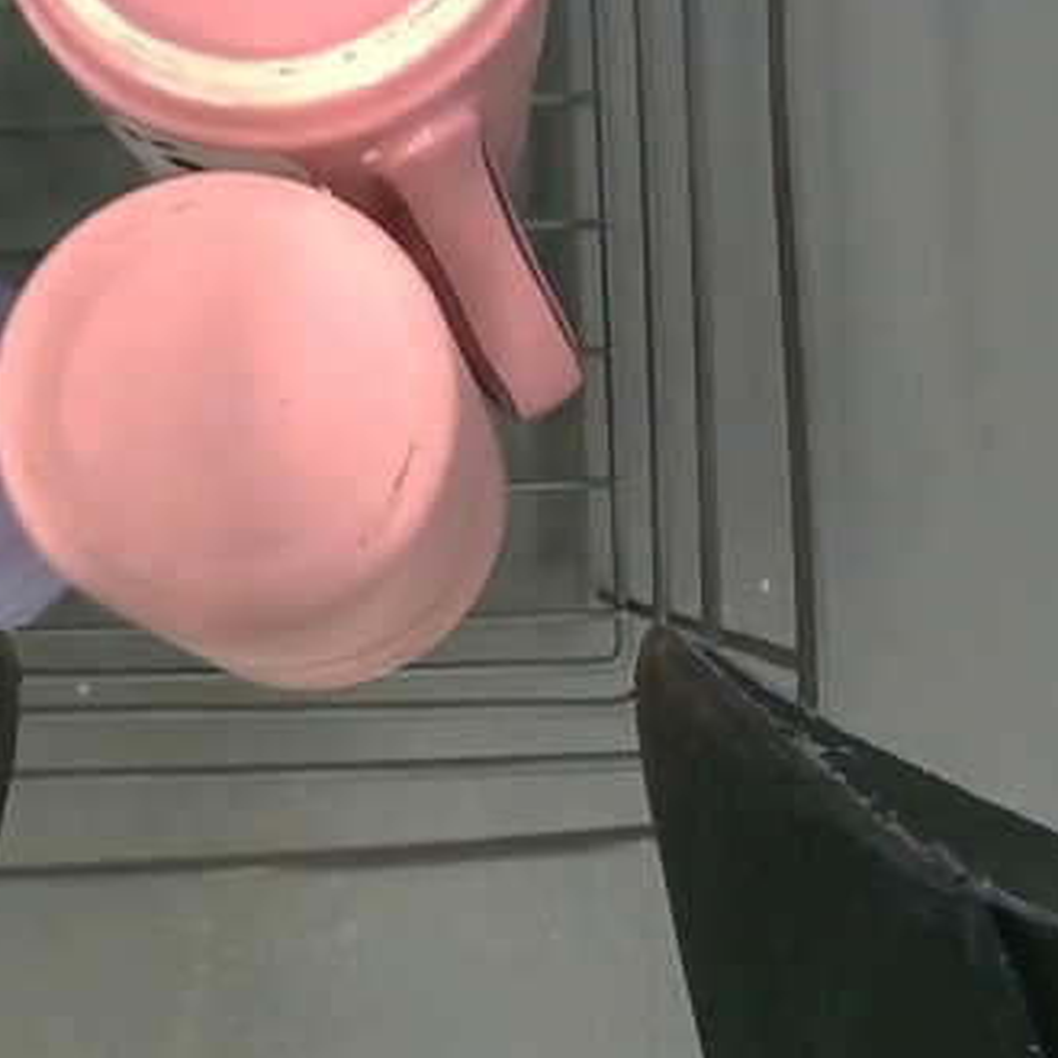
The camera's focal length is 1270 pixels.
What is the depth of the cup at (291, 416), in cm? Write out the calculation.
True span ≈ 5.9 cm
Opposite edges: (36, 544), (451, 337)
Span in pixels = √((451 − 36)² + (544 − 337)²) = 464 px
Depth = focal length × true span / span in pixels = 1270 × 5.9 / 464 = 16.1 cm
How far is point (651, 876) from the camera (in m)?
0.30
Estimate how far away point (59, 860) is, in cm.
31.1
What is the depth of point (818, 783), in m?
0.10
